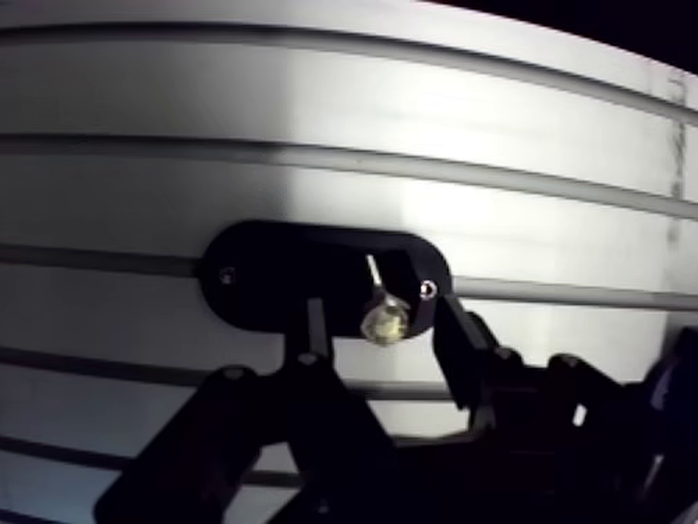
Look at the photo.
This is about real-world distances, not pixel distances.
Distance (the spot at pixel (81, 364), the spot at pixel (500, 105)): 22.3 centimeters
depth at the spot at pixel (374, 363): 23.5 centimeters
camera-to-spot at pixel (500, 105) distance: 22.3 centimeters
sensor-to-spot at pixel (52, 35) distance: 19.6 centimeters
